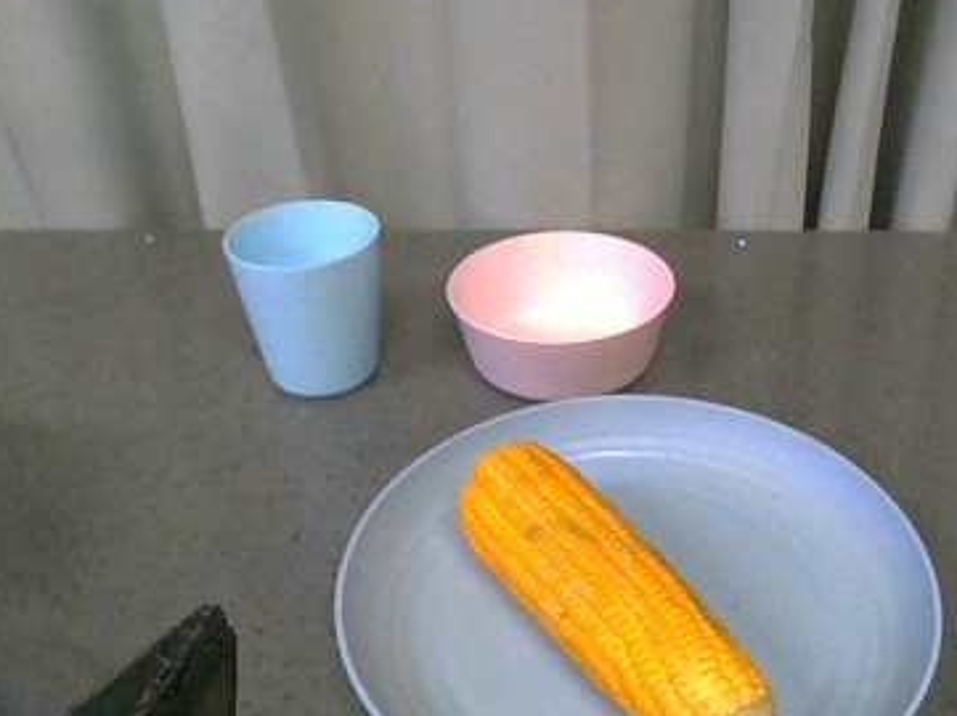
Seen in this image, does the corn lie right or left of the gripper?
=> left
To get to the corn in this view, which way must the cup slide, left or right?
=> right
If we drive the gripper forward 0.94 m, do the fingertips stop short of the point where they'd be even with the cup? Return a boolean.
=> false
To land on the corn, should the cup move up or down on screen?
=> down
